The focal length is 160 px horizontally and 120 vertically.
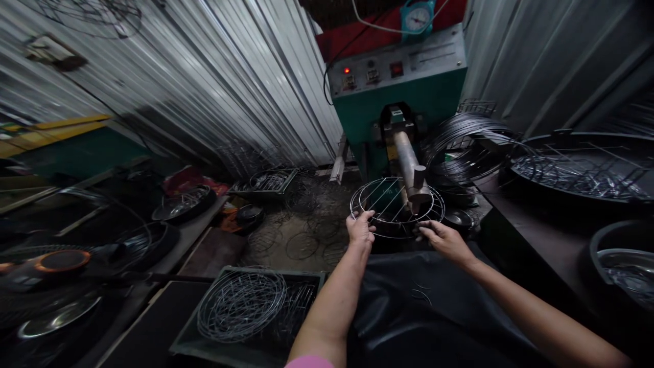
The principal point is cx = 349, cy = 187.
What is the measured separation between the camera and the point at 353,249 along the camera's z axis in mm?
342

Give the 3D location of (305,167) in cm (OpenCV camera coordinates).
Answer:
(-40.7, -24.4, 149.7)

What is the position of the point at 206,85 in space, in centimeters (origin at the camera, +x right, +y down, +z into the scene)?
(-89.1, -84.2, 101.2)

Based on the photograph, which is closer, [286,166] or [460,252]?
[460,252]

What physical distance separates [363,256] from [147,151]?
1.830m

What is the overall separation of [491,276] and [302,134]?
1.387 metres

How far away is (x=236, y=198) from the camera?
64.48 inches

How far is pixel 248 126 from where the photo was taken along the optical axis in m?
1.247

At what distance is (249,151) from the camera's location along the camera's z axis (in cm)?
133.2

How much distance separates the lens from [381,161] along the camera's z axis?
677 millimetres

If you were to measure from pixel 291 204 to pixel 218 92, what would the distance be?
1.110 meters

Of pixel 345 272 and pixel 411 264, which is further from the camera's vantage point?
pixel 411 264

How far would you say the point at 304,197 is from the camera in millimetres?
1404

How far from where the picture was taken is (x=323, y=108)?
107.8 cm

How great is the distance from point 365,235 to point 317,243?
3.007 ft

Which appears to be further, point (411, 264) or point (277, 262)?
point (277, 262)

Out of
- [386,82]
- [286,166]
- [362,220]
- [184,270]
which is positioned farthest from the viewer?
[286,166]

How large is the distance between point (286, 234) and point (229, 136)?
1.194 metres

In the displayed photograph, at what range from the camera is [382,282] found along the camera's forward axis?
454 millimetres

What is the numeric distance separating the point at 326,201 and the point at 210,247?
85.6cm

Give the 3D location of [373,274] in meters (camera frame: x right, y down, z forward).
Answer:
(0.069, 0.335, 0.468)

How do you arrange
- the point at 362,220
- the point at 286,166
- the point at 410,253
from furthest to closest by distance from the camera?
1. the point at 286,166
2. the point at 410,253
3. the point at 362,220

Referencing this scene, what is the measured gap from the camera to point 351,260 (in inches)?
13.00
